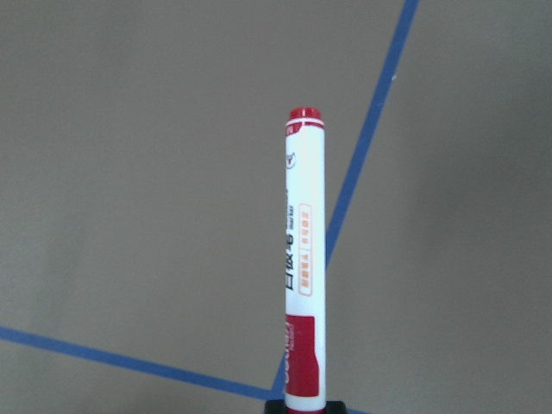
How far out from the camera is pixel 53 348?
1.005ft

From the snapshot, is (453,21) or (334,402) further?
(453,21)

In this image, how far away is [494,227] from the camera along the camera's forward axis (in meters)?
0.334

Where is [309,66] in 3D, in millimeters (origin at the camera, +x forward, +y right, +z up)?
(293, 24, 104)

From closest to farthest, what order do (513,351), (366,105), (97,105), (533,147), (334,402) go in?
1. (334,402)
2. (97,105)
3. (366,105)
4. (533,147)
5. (513,351)

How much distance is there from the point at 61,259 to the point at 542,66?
0.397 m

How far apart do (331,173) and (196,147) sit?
0.342 ft

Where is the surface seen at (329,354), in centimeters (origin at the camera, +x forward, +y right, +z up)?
(33.6, 4.5, -12.2)

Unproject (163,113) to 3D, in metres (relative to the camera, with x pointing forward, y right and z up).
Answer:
(0.288, -0.081, 0.069)

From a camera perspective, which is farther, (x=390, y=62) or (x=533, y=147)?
(x=533, y=147)

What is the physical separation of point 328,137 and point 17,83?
222 millimetres

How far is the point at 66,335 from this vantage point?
31.1cm

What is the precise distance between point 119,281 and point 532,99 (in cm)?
35.3

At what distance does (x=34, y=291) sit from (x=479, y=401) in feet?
1.277

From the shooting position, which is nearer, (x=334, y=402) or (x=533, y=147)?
(x=334, y=402)

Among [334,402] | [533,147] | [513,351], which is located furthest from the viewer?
[513,351]

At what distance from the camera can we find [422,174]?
0.318 meters

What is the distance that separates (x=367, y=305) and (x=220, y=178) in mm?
160

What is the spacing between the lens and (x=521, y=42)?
1.002 ft

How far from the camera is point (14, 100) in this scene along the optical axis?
0.906 feet

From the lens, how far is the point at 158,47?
28.0 cm

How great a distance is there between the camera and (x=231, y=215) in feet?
1.009

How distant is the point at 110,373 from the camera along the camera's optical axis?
311 mm
